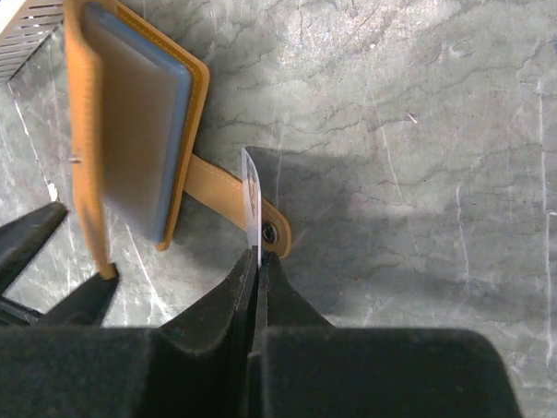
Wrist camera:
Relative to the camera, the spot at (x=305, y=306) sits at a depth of 9.0 cm.
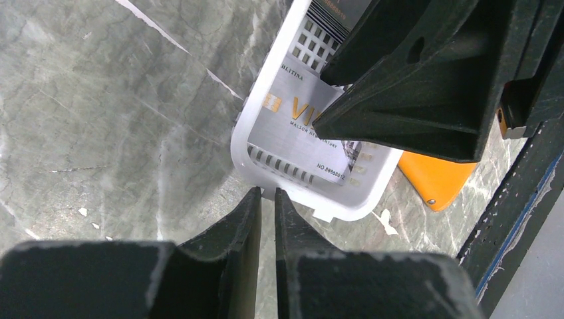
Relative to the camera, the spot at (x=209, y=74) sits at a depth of 16.4 cm.
